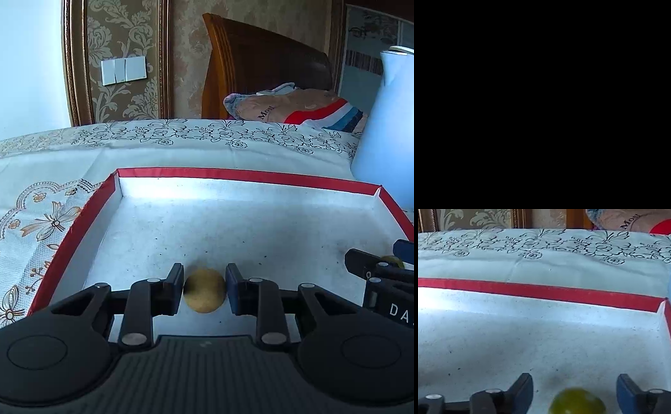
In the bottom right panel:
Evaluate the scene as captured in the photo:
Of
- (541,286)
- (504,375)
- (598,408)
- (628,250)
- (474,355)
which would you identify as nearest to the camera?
(598,408)

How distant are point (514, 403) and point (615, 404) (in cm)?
10.5

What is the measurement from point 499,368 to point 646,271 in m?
0.246

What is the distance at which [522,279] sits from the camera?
34.3 cm

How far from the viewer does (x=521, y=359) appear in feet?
0.717

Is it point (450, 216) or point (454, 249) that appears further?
point (450, 216)

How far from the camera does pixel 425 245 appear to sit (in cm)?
48.8

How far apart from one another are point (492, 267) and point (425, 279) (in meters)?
0.113

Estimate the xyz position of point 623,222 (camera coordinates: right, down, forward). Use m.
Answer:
(0.274, -0.318, 0.902)

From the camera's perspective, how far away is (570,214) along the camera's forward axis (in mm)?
1126

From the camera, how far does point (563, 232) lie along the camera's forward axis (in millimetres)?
501

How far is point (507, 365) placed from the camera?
0.700 ft

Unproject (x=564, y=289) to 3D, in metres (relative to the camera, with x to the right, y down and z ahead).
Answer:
(0.018, -0.020, 0.249)

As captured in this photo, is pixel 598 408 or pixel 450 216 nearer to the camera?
pixel 598 408

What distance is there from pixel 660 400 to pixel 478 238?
467 millimetres

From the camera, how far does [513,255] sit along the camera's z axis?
40.7cm

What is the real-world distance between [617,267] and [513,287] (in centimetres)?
17.0

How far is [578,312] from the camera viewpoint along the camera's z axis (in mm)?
249

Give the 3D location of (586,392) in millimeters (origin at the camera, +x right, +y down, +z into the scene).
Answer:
(22, 43, 138)

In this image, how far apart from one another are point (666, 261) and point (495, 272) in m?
0.254

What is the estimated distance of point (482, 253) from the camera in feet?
1.394

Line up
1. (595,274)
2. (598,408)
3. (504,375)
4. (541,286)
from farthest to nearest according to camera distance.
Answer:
(595,274) → (541,286) → (504,375) → (598,408)

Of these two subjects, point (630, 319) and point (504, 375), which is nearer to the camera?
point (504, 375)
